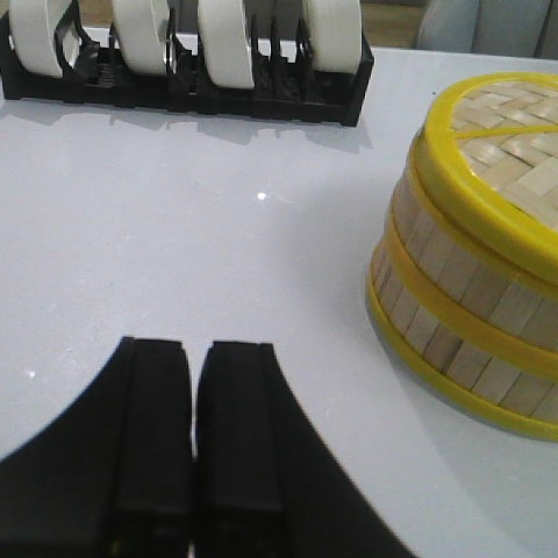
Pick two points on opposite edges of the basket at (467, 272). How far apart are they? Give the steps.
Actual span: about 22.5 cm
Opposite edges: (467, 80), (467, 409)
Span in the image = 409 - 80 = 329 px
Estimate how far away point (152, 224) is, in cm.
51.1
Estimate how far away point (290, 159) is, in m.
0.602
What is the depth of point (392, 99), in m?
0.716
